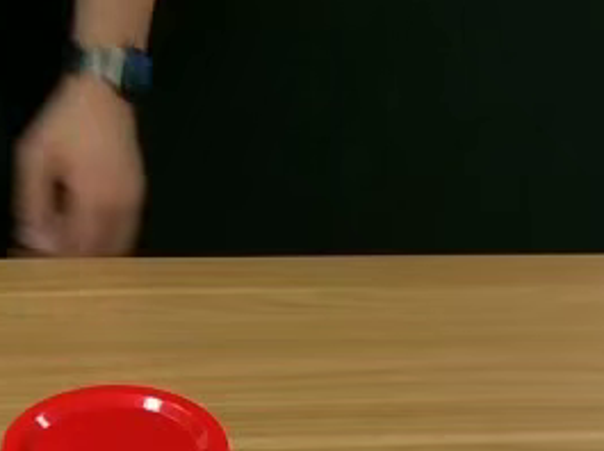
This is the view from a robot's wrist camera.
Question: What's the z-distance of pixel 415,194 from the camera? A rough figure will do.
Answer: 890 mm.

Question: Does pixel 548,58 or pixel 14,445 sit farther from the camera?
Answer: Pixel 548,58.

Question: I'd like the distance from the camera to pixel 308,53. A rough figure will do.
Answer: 828 mm.

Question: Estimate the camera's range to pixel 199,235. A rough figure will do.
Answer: 859 mm.

